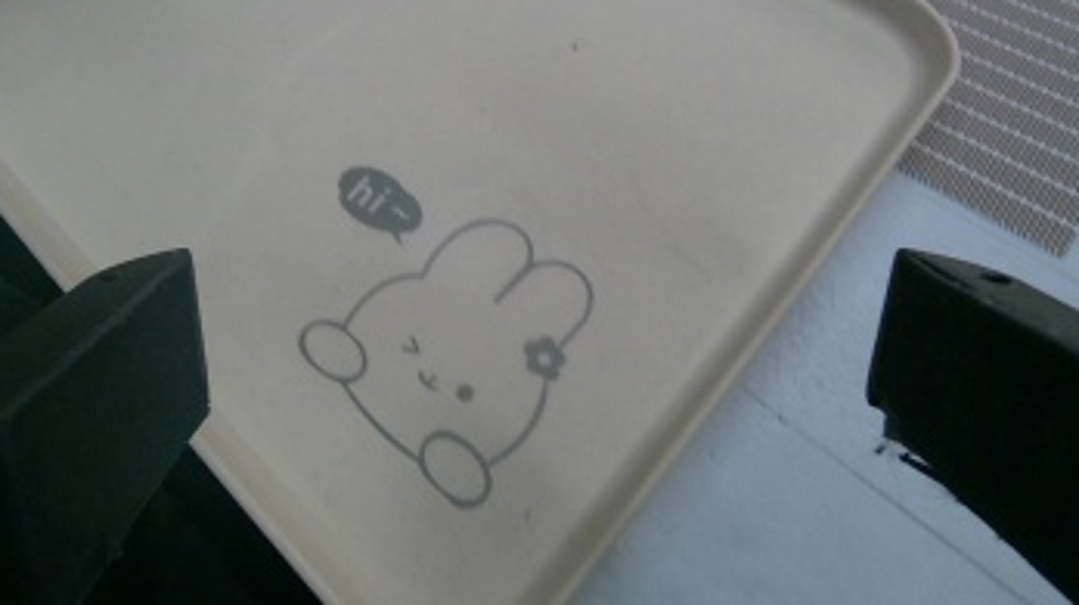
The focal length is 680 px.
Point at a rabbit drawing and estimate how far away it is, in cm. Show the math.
Position in the image: (451, 361)
Edges: (378, 431), (551, 257)
Size in pixels = √((551 - 378)² + (431 - 257)²) = 245 px
Real size ≈ 7.0 cm
Distance from the camera = focal length × real size / size in pixels = 680 × 7.0 / 245 = 19.4 cm
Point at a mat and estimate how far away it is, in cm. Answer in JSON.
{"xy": [996, 94], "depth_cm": 23.0}
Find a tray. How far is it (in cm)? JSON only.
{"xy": [438, 48], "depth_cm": 24.8}
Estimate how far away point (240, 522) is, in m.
0.168
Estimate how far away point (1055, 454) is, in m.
0.068
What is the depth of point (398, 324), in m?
0.193
